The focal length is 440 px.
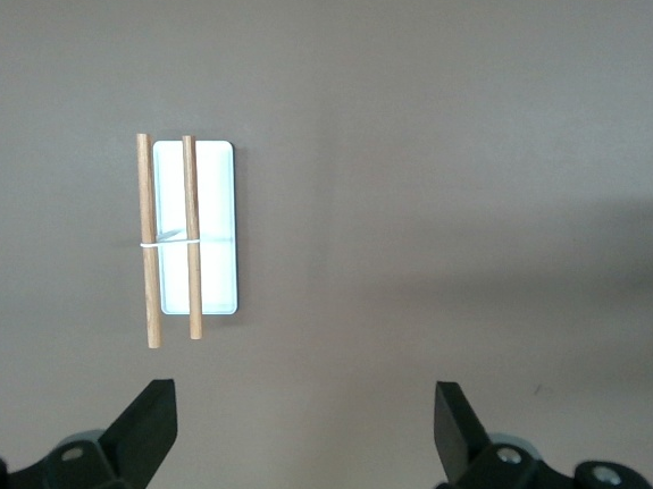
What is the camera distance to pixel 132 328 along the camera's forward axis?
2.077 ft

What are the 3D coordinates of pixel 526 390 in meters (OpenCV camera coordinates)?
(0.300, 0.220, 0.654)

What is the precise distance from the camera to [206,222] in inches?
24.00

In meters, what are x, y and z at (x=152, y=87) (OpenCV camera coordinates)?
(-0.234, -0.211, 0.592)

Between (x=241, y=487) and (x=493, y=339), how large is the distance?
17.29 inches

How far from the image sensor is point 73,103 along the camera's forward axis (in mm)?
593

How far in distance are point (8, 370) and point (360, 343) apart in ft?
1.67

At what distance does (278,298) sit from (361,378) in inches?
6.69

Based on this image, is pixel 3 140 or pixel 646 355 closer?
pixel 3 140

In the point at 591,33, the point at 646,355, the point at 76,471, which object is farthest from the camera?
the point at 646,355

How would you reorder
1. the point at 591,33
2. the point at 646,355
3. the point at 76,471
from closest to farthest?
1. the point at 76,471
2. the point at 591,33
3. the point at 646,355

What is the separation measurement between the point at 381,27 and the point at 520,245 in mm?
361

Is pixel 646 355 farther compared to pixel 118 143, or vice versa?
pixel 646 355

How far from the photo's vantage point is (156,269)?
0.50 m

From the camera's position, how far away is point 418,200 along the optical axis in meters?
0.62

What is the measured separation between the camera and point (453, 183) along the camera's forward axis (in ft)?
2.01

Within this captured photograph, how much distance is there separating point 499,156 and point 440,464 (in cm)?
46.9

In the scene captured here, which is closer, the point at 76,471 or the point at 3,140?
the point at 76,471

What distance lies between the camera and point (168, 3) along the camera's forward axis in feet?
1.90

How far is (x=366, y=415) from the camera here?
2.149ft

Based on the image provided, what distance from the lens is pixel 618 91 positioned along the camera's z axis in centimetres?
60.1

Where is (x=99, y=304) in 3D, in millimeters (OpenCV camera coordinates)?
(-323, 86, 628)

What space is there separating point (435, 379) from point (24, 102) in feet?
2.27
